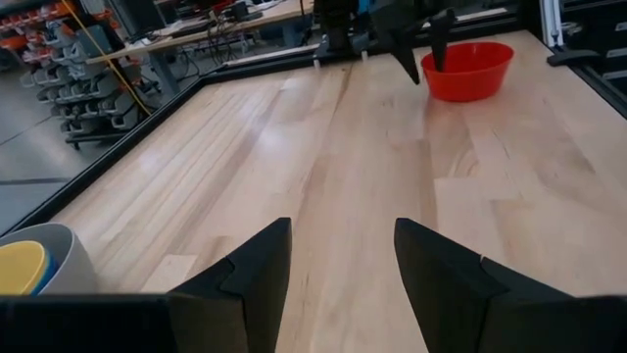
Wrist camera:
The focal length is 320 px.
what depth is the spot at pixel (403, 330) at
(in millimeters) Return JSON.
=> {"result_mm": 221}
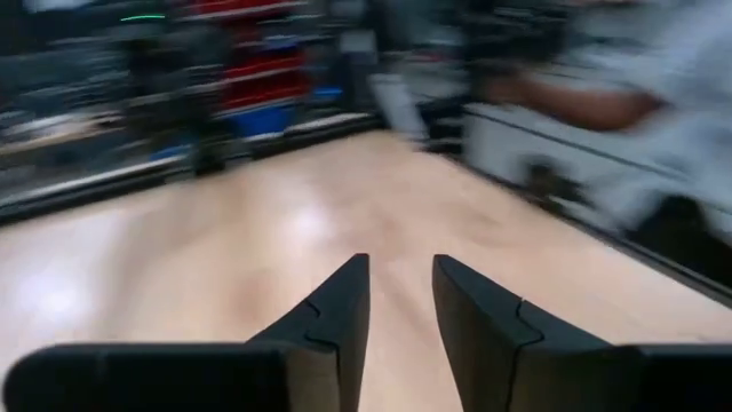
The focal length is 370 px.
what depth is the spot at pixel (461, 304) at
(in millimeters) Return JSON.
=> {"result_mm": 80}
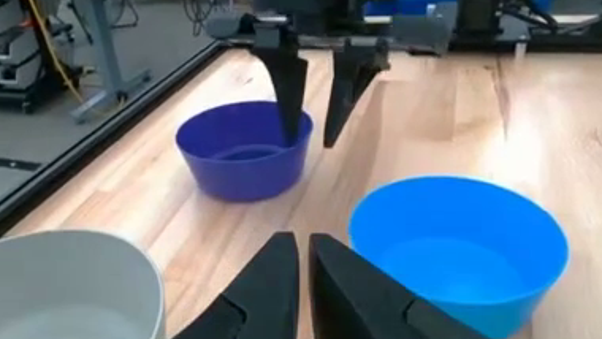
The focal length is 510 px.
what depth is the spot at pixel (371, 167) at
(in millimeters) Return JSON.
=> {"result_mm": 484}
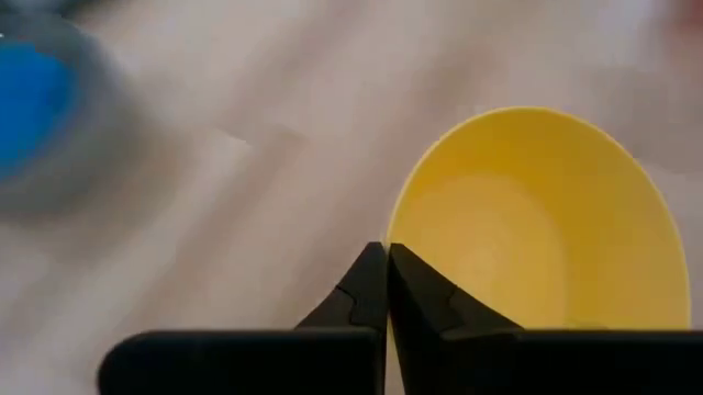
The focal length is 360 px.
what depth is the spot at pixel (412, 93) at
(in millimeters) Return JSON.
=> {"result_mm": 282}
